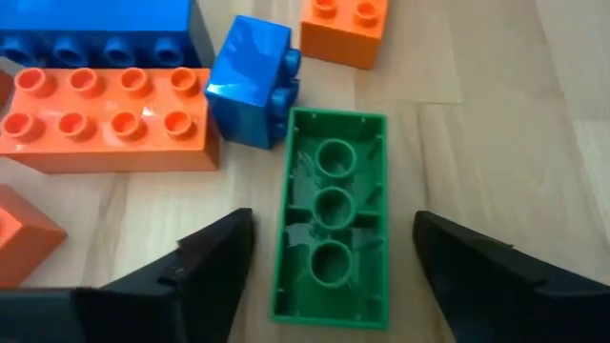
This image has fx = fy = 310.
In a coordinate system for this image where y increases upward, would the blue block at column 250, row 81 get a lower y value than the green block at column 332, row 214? No
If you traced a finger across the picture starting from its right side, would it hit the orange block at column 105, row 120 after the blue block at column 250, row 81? Yes
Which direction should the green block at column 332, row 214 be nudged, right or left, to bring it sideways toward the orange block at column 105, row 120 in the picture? Left
